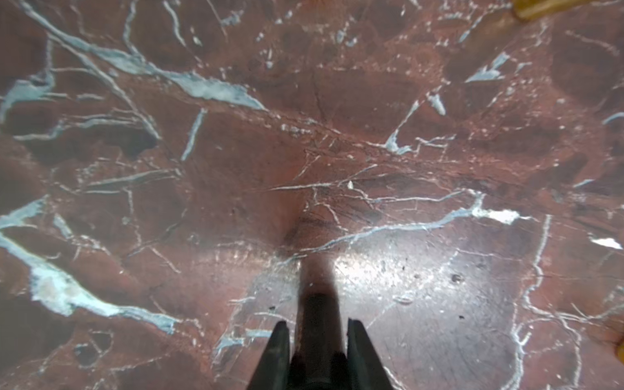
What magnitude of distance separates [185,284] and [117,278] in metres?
0.031

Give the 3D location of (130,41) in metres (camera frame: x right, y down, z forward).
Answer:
(-0.067, -0.053, 0.099)

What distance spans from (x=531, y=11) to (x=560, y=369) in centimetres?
16.0

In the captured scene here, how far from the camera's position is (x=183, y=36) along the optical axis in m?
0.099

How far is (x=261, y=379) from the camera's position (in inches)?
2.81

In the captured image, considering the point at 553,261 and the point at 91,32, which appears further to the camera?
the point at 553,261

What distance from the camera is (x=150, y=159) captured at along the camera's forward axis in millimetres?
112

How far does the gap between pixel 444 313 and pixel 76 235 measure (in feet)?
0.556

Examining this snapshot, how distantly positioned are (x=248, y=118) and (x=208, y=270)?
6.7cm

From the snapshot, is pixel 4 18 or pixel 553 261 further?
pixel 553 261

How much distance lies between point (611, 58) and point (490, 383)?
148 millimetres

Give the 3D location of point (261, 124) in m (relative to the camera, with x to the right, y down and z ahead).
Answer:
(-0.020, -0.026, 0.108)

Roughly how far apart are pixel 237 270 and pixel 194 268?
0.75 inches

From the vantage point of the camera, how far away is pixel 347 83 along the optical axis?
10.3 cm

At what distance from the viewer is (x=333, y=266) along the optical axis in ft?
0.412

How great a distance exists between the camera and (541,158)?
0.111m

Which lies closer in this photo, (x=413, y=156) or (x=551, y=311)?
(x=413, y=156)

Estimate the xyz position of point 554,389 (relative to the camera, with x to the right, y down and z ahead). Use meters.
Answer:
(0.126, 0.094, 0.145)

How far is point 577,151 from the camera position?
0.110m

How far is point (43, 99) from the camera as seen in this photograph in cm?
10.6

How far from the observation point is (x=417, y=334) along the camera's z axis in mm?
136
